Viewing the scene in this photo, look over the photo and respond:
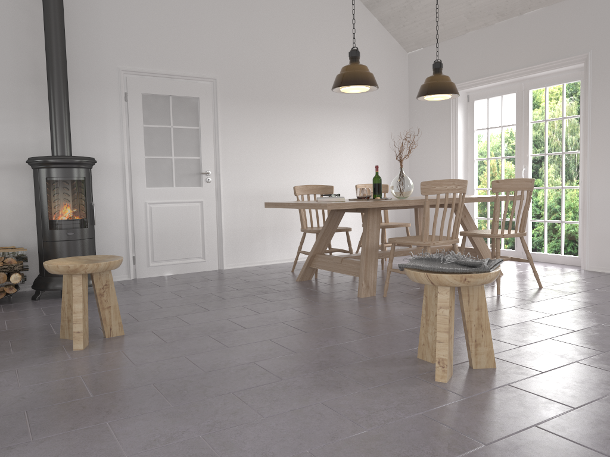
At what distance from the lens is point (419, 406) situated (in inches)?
80.7

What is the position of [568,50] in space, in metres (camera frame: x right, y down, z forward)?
(2.58, -1.74, 5.17)

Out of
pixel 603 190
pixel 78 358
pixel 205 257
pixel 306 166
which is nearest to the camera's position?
pixel 78 358

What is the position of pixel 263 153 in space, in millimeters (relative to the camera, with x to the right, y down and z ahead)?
(-477, -855, 5995)

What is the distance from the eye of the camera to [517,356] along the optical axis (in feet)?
8.61

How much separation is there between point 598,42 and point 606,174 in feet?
4.05

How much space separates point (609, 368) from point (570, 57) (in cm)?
376

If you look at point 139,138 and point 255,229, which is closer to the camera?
point 139,138

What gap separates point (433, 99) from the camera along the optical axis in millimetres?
5120

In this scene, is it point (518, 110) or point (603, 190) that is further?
point (518, 110)

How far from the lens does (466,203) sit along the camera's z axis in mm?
6595

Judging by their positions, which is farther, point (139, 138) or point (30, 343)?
point (139, 138)

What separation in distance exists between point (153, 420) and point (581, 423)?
1551 millimetres

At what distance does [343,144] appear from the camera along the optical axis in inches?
259

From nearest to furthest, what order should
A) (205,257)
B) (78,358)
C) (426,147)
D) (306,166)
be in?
(78,358)
(205,257)
(306,166)
(426,147)

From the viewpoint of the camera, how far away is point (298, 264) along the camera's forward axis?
6044mm

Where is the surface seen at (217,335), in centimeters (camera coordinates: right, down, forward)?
(-52, 64, 313)

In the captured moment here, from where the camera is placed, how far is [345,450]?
1.73 metres

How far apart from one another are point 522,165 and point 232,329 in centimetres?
412

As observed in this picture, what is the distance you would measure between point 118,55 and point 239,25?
1386 mm

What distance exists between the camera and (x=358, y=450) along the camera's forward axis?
172 cm

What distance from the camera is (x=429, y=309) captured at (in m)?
2.55

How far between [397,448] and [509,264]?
14.3 ft
